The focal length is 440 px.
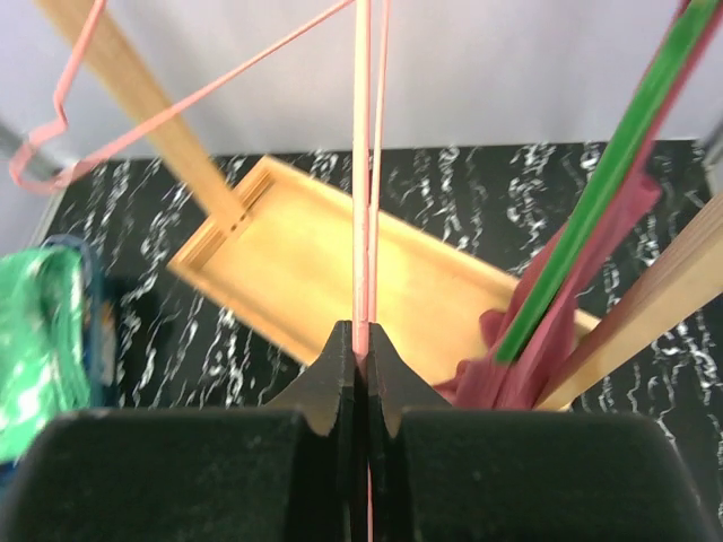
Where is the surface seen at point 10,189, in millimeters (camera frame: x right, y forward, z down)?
(-668, 822, -163)

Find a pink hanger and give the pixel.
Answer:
[362, 169]

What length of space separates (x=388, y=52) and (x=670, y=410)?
570 mm

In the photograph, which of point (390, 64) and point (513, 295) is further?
point (390, 64)

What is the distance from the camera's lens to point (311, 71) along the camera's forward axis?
628 mm

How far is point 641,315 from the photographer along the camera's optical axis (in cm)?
22.0

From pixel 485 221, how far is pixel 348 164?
25.4cm

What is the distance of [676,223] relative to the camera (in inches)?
24.42

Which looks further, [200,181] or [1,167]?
[1,167]

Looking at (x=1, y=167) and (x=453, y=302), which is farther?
(x=1, y=167)

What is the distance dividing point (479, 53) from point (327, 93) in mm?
226

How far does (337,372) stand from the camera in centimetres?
9.8

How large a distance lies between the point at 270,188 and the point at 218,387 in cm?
33.7

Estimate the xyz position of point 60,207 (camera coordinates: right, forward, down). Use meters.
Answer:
(-0.578, 0.828, -0.130)

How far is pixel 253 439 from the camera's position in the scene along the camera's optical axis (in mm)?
32

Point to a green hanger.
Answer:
(599, 181)

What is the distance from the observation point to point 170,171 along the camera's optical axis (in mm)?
822

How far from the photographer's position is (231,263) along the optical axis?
0.704 m

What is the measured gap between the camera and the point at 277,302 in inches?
26.03
